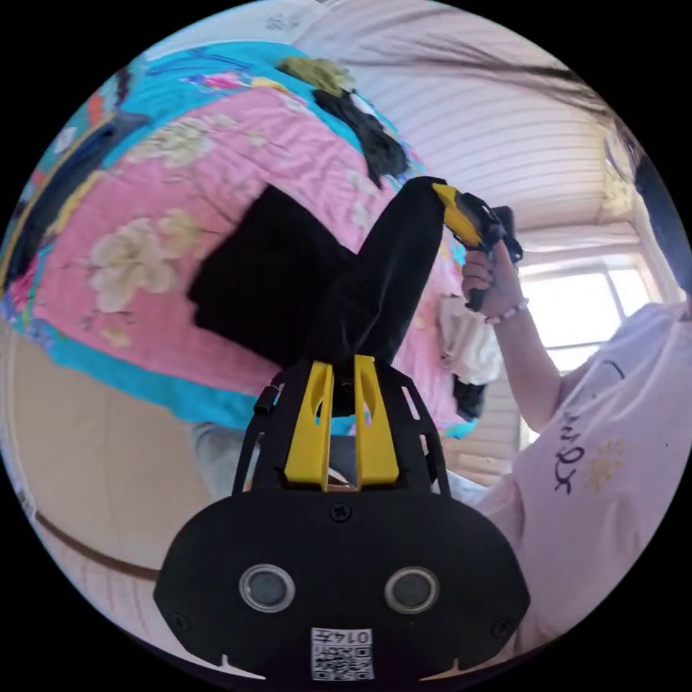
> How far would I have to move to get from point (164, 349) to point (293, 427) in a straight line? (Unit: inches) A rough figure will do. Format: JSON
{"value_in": 10}
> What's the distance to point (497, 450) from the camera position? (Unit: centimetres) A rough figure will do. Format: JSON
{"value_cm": 161}
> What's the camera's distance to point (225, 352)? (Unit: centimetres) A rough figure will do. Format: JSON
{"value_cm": 27}
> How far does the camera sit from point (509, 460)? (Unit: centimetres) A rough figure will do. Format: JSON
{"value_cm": 148}
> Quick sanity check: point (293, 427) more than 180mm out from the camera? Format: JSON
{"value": false}
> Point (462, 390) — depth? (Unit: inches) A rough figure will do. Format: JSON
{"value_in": 38}
